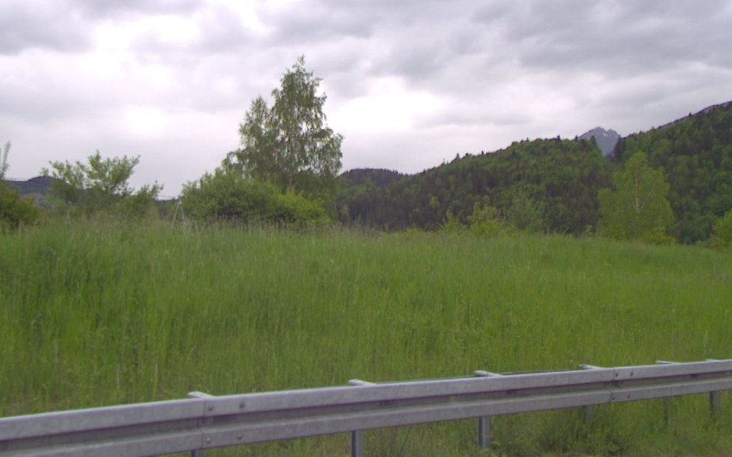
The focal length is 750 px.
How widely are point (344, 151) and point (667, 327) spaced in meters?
31.0

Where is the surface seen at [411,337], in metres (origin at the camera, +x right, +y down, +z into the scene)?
(0.54, 1.29, 9.34)

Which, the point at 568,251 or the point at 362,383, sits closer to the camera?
the point at 362,383

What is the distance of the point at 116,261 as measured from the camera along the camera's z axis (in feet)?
29.6

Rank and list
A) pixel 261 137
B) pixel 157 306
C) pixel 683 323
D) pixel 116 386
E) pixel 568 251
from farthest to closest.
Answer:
pixel 261 137 > pixel 568 251 > pixel 683 323 > pixel 157 306 > pixel 116 386

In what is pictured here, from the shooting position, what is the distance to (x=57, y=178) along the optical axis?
15.4m

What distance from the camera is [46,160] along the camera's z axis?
15.4 metres

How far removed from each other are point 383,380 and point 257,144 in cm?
3489

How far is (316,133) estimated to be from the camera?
43460 mm

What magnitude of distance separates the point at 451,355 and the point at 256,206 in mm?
14131

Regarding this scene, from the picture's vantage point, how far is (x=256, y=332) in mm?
8161

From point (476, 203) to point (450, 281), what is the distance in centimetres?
3065

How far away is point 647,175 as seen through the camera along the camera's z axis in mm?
60320

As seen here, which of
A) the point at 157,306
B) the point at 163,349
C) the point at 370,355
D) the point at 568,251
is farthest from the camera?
the point at 568,251

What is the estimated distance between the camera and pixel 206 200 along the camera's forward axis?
21496 millimetres

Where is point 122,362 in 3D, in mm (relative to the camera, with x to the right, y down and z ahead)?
(-2335, 1234, 6930)

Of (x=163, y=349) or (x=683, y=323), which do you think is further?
(x=683, y=323)

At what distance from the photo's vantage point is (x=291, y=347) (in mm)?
8106

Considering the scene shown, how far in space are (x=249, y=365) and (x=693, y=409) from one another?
5.00 meters

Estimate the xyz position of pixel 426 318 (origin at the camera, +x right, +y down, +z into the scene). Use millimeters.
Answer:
(757, 1124, 9832)

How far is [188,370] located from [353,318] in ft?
8.69

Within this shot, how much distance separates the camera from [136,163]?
1677cm

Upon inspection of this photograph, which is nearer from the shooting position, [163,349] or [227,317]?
[163,349]
